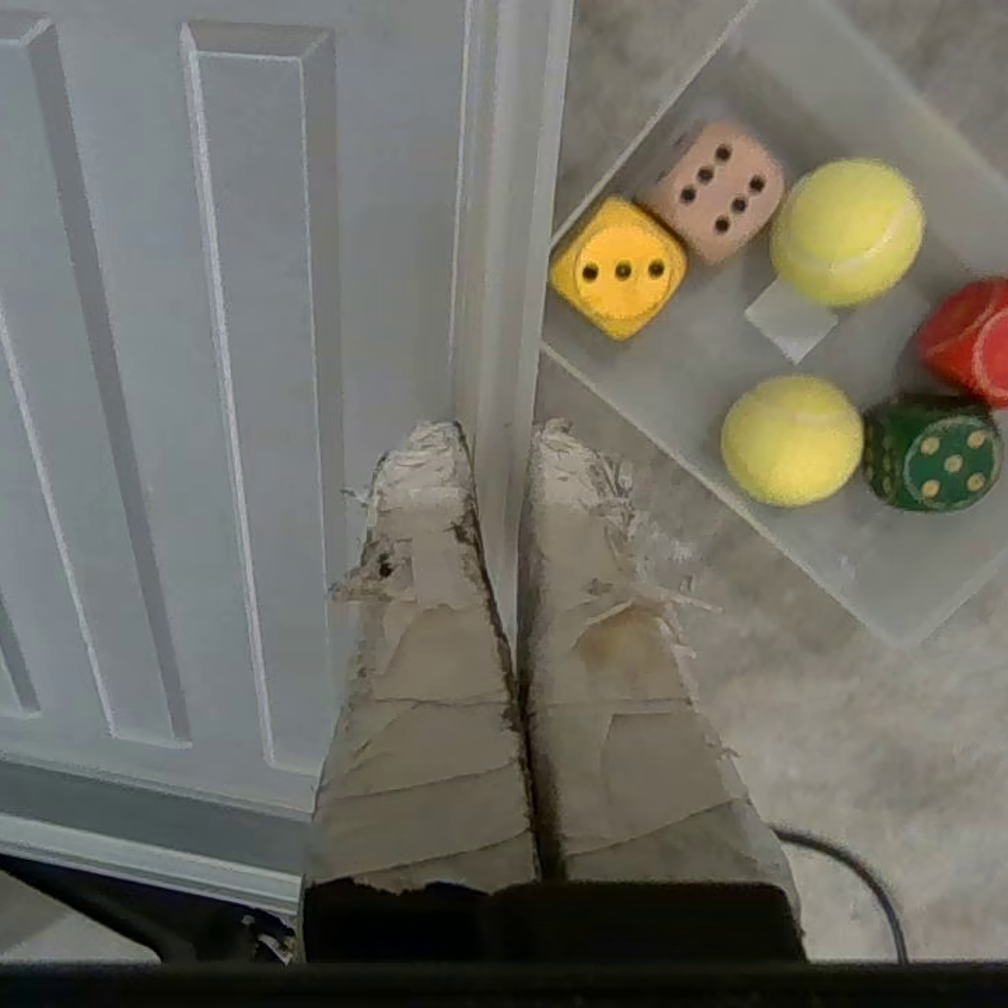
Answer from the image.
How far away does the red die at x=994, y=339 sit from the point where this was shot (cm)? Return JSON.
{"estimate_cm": 40.7}
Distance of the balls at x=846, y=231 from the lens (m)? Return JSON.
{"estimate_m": 0.388}
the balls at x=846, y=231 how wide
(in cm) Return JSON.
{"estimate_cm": 6.1}
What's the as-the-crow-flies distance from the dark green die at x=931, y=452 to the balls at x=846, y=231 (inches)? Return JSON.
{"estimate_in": 4.5}
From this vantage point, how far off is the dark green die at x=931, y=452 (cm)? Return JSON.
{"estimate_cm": 42.2}
